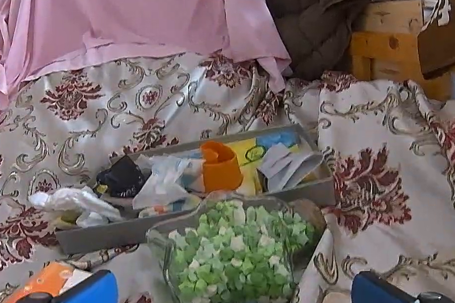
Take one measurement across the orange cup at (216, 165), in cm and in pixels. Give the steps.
True span ≈ 4.3 cm
Endpoints: (202, 167), (239, 164)
Span in the image = √((239 - 202)² + (167 - 164)²) = 37 px
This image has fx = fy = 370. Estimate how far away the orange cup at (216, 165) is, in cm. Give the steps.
Depth = focal length · true span / span in the image = 370 · 4.3 / 37 = 43.0 cm
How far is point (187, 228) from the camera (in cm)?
34.3
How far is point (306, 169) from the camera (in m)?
0.433
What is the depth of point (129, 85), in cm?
76.7
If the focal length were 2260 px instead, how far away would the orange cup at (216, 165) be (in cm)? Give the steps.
Depth = focal length · true span / span in the image = 2260 · 4.3 / 37 = 262.6 cm
